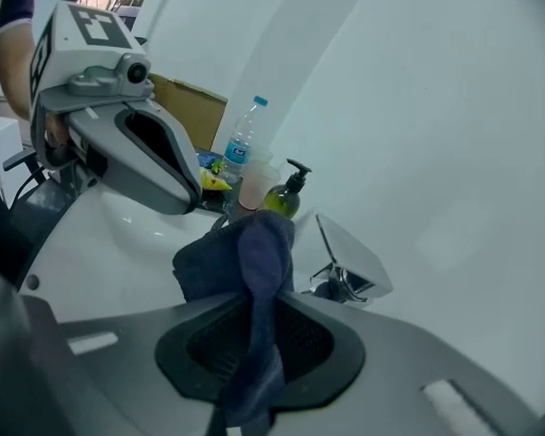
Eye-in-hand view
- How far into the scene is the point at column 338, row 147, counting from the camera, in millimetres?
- The depth is 272mm.
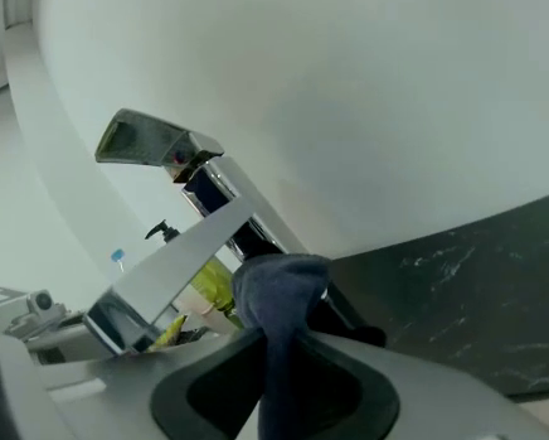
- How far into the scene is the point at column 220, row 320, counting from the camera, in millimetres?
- The depth is 283mm.
